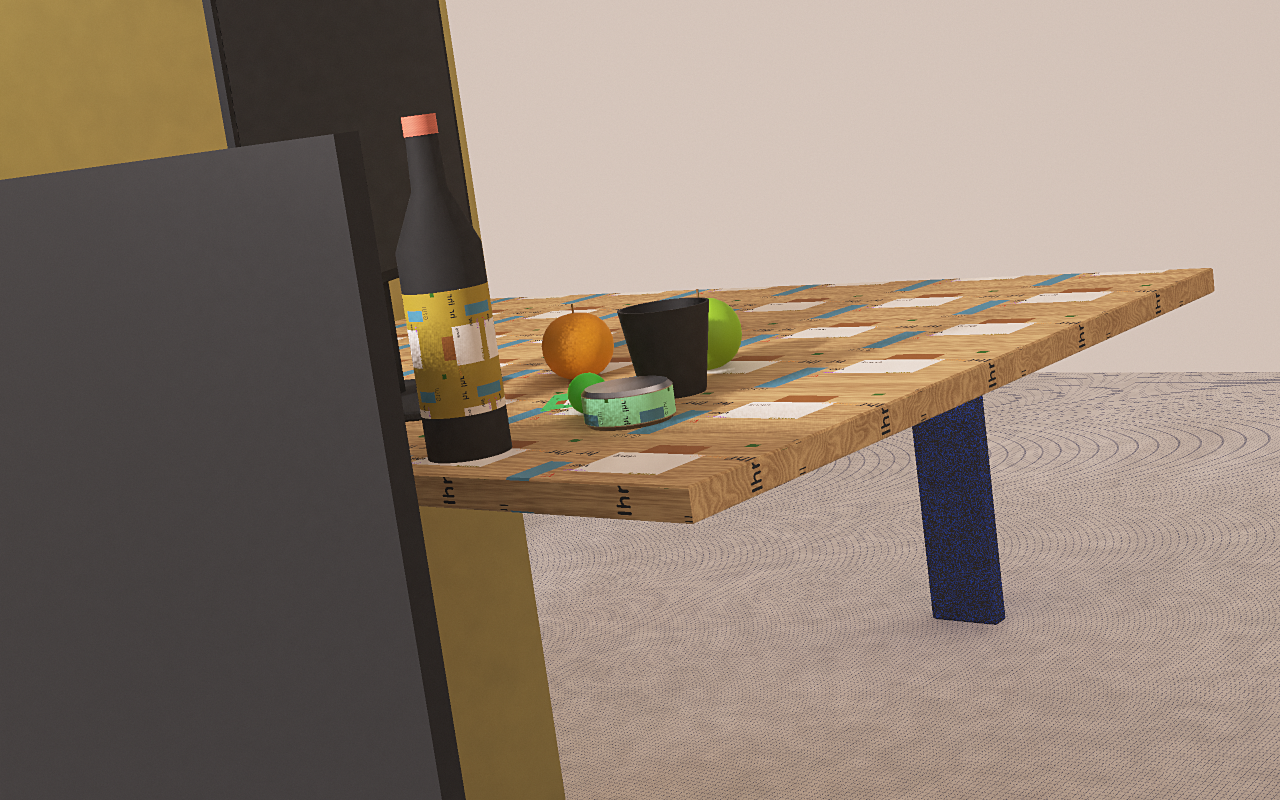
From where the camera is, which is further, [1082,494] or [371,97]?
[1082,494]

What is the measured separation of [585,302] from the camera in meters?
2.624

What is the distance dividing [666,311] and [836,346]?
28.4cm

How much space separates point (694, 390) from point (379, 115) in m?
0.484

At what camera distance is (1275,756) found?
9.359 ft

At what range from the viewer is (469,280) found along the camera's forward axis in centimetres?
151.8

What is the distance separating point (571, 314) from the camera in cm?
189.0

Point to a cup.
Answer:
(669,341)

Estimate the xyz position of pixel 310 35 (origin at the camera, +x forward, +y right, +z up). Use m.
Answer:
(1.746, -0.327, 0.362)

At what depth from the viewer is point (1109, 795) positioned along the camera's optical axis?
2.792 metres

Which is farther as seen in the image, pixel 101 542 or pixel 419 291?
pixel 419 291

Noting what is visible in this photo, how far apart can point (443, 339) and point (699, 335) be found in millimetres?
292

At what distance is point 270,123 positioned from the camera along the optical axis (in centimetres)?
164.8

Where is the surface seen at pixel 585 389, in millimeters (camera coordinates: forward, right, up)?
(1614, -50, 10)

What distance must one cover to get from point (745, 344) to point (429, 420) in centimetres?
55.0

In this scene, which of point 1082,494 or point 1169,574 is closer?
point 1169,574

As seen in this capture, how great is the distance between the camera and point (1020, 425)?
18.274ft

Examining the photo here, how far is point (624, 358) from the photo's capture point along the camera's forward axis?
6.601 ft

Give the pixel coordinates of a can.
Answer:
(628, 403)
